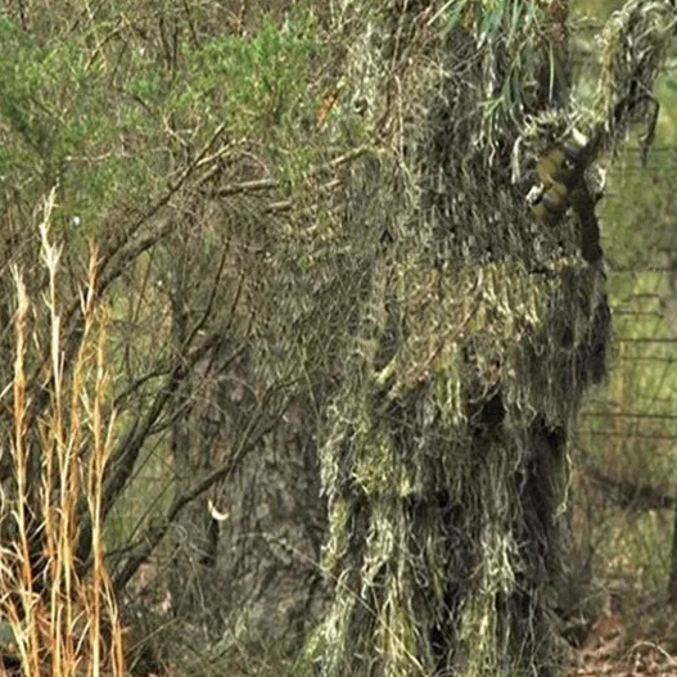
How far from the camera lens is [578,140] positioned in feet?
37.2

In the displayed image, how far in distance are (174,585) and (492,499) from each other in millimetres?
1098

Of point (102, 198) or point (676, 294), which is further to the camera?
point (676, 294)

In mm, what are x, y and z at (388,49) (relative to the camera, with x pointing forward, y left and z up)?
(11293, -145, 836)

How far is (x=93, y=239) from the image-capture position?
30.7 feet

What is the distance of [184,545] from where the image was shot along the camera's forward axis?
38.8 feet

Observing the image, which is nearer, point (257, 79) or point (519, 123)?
point (257, 79)

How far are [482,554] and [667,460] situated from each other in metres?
4.11

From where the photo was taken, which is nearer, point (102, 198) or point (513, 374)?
point (102, 198)

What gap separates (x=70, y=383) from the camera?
9654 millimetres

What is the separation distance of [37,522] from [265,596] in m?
2.79

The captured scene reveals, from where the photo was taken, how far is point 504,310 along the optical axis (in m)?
11.8

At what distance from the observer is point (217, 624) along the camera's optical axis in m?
13.1

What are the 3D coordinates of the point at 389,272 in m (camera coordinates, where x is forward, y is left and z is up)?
(11.71, -0.15, 0.20)

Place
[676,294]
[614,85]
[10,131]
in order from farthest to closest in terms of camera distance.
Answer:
[676,294], [614,85], [10,131]

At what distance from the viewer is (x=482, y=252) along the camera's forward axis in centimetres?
1183

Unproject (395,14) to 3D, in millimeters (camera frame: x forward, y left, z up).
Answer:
(11291, -163, 937)

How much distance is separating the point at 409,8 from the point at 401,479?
5.20 feet

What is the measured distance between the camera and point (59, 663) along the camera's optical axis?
710cm

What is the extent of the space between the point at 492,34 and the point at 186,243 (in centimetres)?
100

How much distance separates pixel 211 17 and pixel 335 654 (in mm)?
2472

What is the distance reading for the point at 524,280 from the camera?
1192 centimetres

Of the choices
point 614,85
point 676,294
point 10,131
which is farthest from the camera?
point 676,294
